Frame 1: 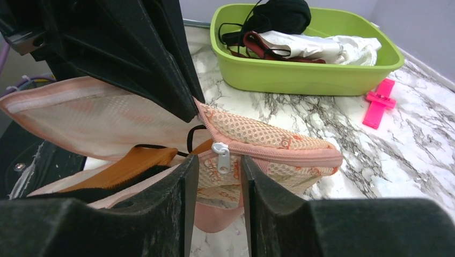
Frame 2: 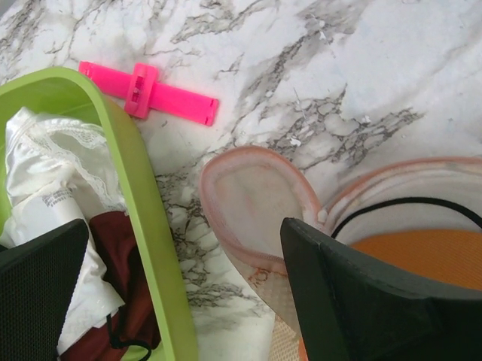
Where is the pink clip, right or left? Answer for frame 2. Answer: Left.
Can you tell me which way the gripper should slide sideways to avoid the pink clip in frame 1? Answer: Left.
